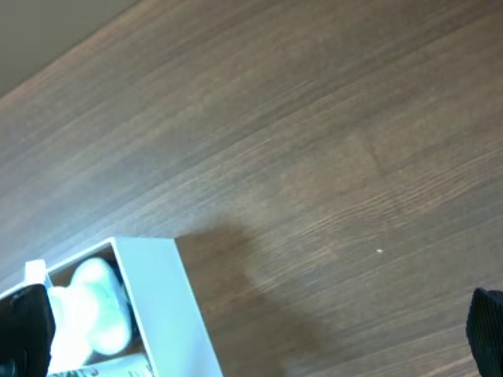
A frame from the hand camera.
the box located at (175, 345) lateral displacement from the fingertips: Left 8 centimetres.
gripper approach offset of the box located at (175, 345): 20 centimetres.
